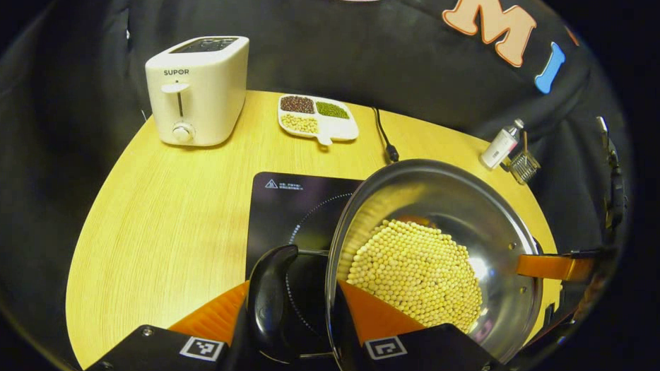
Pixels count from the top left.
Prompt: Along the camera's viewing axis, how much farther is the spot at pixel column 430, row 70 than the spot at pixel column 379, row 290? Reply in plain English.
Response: Relative to the spot at pixel column 379, row 290, the spot at pixel column 430, row 70 is further back by 0.280 m.

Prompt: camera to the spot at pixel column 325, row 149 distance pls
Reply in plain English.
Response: The estimated depth of the spot at pixel column 325, row 149 from the camera is 0.386 m.

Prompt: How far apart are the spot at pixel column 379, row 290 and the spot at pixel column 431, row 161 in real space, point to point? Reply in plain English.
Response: Straight-line distance, the spot at pixel column 379, row 290 to the spot at pixel column 431, row 161: 0.150 m.

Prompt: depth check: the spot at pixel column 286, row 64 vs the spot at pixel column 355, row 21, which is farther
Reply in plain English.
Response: Out of the spot at pixel column 286, row 64 and the spot at pixel column 355, row 21, the one further from the camera is the spot at pixel column 286, row 64.

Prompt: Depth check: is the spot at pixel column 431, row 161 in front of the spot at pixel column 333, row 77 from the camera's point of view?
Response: Yes.

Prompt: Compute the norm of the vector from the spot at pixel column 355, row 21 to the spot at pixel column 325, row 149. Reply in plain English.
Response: In the real scene, the spot at pixel column 355, row 21 and the spot at pixel column 325, row 149 are separated by 0.321 m, point to point.

